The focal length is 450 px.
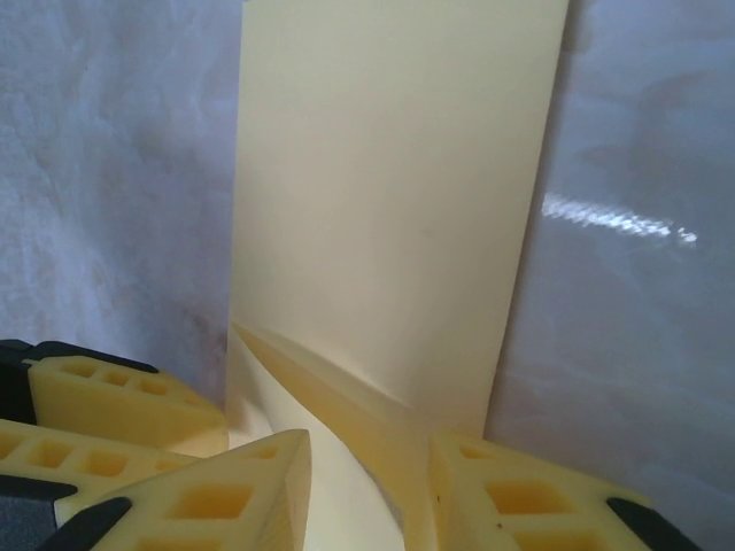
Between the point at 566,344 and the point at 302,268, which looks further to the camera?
the point at 302,268

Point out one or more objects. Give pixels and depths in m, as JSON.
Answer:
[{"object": "sheet", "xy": [391, 184], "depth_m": 0.104}]

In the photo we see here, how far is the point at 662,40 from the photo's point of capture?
0.228 ft

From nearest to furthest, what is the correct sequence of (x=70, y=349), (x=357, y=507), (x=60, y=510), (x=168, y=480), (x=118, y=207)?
1. (x=168, y=480)
2. (x=60, y=510)
3. (x=357, y=507)
4. (x=70, y=349)
5. (x=118, y=207)

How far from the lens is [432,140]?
0.096 meters

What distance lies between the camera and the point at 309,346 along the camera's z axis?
5.03 inches

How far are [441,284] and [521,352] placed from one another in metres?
0.022

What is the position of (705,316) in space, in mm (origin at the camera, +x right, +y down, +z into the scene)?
(53, 6, 70)

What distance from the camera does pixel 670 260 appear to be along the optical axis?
0.236ft

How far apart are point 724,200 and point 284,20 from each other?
109 mm

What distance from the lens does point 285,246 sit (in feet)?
0.426

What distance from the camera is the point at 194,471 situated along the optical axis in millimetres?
72

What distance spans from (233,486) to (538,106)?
8.3cm

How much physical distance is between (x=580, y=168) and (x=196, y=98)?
0.407 feet

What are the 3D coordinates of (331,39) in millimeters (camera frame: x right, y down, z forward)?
(-9, -59, 110)

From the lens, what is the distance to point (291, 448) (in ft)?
0.262

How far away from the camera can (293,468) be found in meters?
0.076

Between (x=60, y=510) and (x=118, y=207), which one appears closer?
(x=60, y=510)
